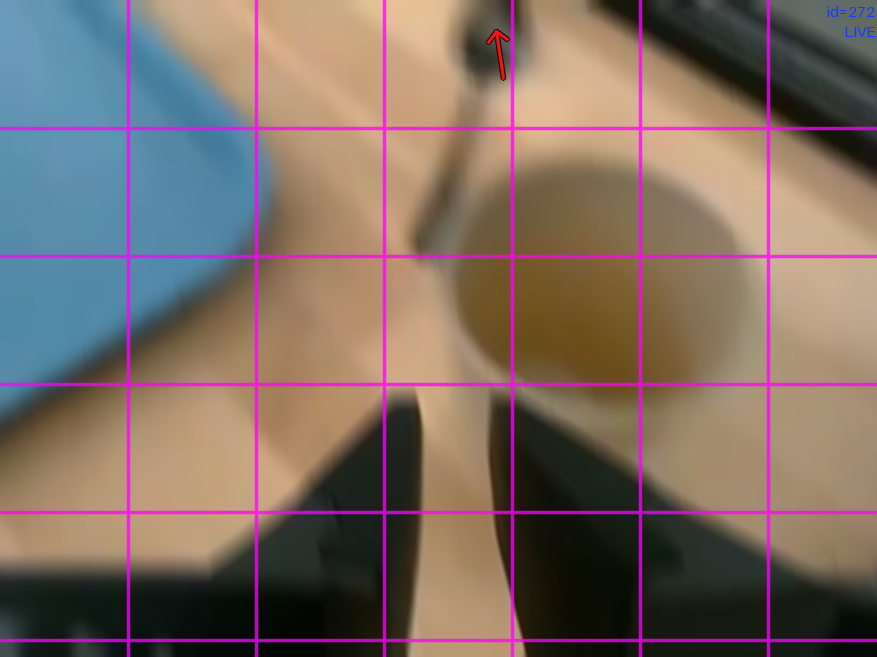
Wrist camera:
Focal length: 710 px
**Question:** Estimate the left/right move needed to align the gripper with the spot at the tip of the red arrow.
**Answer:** Right by 52 millimeters

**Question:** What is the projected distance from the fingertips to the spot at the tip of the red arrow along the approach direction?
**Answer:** About 320 millimeters

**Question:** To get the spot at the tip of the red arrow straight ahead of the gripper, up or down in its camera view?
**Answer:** Up

